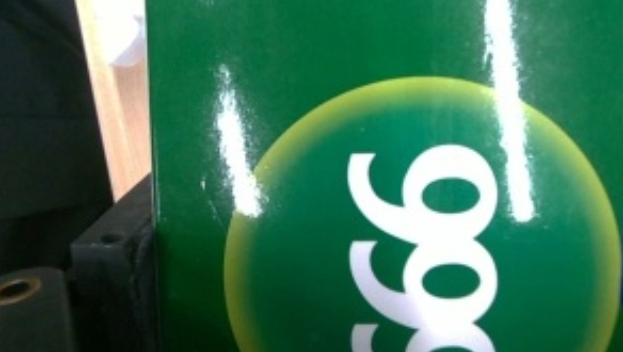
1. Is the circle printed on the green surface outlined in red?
No, the circle is outlined in yellow-green.
2. What distance is there between the green box at x=419, y=154 and the surface at x=564, y=282, in cm? Number only.
2.9
3. Which is further off, the surface at x=67, y=88 or the surface at x=564, y=282?
surface at x=67, y=88
4. Could you estimate how far the green box at x=419, y=154 is from the camera, in cm? Number only.
6.3
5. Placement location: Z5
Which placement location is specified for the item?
Z5
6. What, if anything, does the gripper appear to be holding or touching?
Possibly the glossy green object, though contact is unclear.
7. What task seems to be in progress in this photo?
Possibly handling or approaching a green package.
8. What distance separates the surface at x=389, y=225 from the camera, in cm? Number only.
6.5
